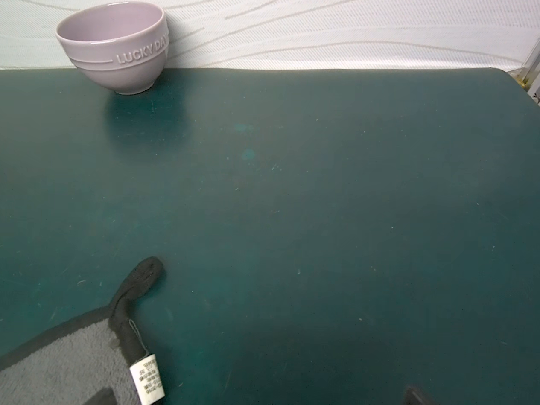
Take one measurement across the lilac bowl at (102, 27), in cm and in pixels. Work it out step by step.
True span ≈ 10.4 cm
Edges: (68, 56), (168, 41)
Span in pixels = √((168 − 68)² + (56 − 41)²) = 101 px
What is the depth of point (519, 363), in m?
0.164
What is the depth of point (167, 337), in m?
0.180
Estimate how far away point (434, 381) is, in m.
0.160
